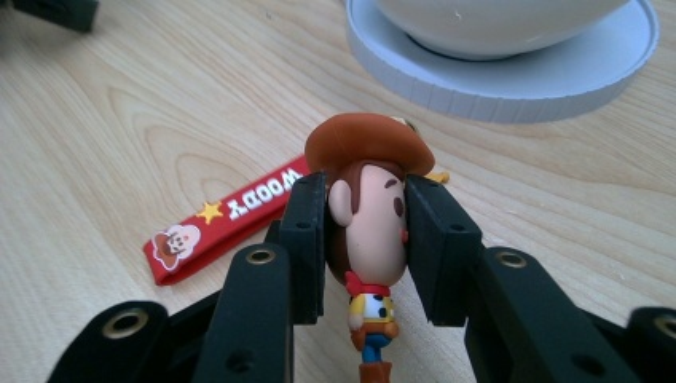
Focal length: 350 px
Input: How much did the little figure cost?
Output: The photo can't show that.
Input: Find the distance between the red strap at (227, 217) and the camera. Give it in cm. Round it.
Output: 13 cm
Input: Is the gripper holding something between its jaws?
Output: Yes, it is holding a small cartoon-style figure.
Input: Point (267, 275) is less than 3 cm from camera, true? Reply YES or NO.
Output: NO
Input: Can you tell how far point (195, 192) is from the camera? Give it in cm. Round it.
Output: 16 cm
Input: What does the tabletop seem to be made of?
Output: It seems to be made of light wood or a wood-look laminate.
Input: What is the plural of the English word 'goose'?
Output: Geese
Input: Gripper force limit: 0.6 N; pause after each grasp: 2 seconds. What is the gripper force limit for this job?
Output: 0.6 N
